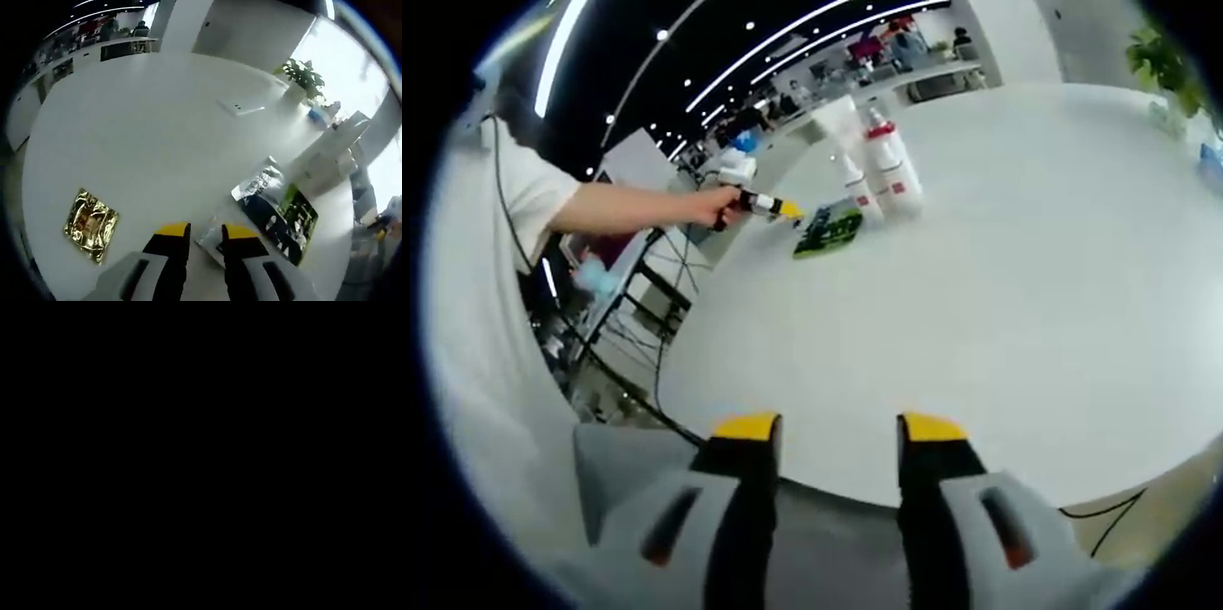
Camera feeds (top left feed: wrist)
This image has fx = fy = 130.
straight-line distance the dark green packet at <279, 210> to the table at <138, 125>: 9.3 inches
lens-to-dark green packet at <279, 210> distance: 6.2 inches
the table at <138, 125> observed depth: 6.7 inches
